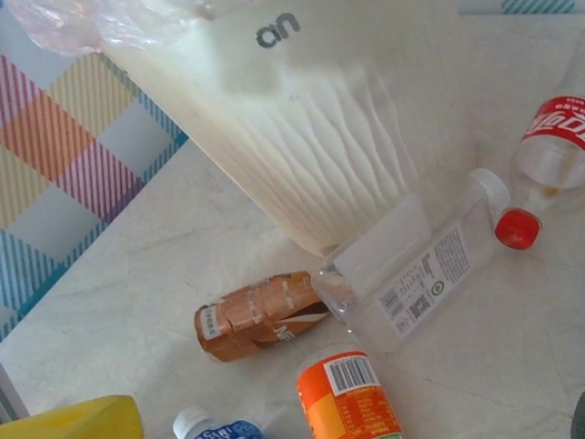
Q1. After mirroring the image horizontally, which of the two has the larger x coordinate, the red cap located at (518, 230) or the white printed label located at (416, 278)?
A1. The white printed label

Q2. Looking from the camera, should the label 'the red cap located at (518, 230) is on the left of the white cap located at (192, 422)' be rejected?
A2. Yes

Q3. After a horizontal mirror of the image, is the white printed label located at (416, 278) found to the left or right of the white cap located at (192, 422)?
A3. Left

